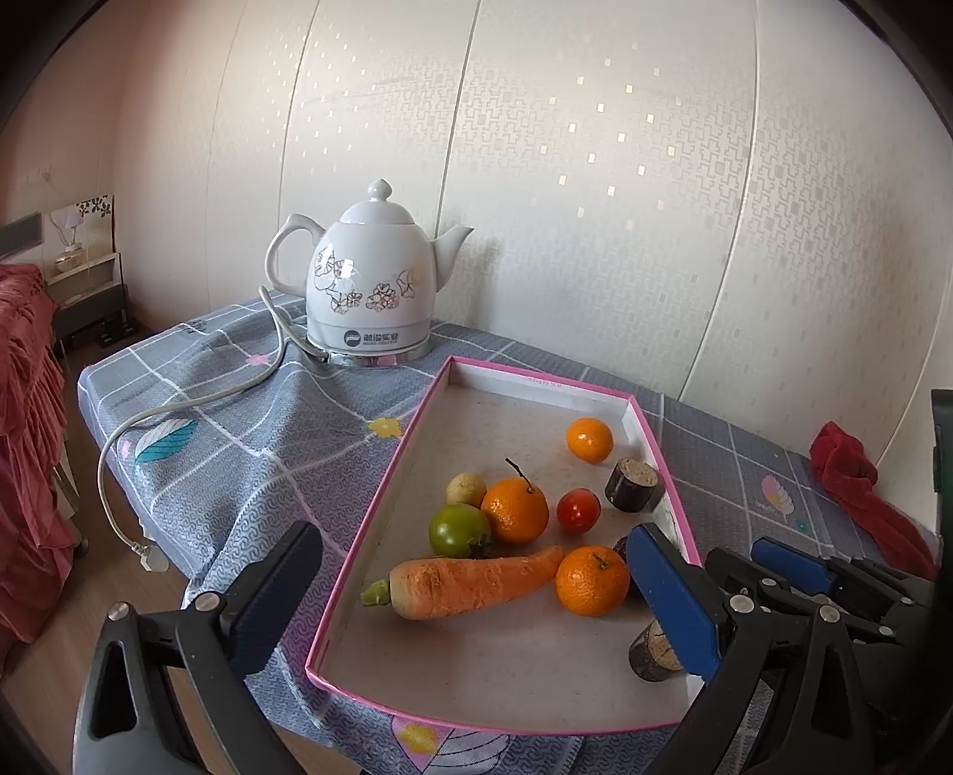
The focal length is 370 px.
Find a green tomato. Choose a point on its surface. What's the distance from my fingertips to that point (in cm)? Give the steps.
Where the fingertips would meet: at (473, 511), depth: about 13.1 cm
Green tomato: at (458, 528), depth: about 18.1 cm
Ahead = object depth - fingertip depth = 18.1 - 13.1 = 5.0 cm
Right of the fingertips: about -0.8 cm
Down from the fingertips: about 2.3 cm
Distance = sqrt(ahead^2 + right^2 + down^2) = sqrt(5.0^2 + (-0.8)^2 + 2.3^2) = 5.6 cm
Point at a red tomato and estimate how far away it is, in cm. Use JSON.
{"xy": [577, 510], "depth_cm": 21.3}
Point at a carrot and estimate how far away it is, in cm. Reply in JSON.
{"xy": [435, 588], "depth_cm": 14.9}
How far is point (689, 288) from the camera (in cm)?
37.7
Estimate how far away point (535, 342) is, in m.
0.501
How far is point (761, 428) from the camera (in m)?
0.396
